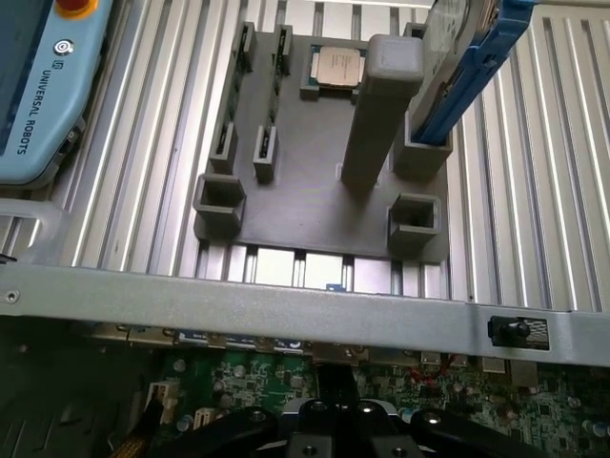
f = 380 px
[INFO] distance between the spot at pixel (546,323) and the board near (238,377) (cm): 19.6
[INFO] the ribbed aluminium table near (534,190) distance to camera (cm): 33.3
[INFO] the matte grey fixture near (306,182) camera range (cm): 32.2
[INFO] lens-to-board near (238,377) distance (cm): 25.6
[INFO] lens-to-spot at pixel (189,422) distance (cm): 24.3
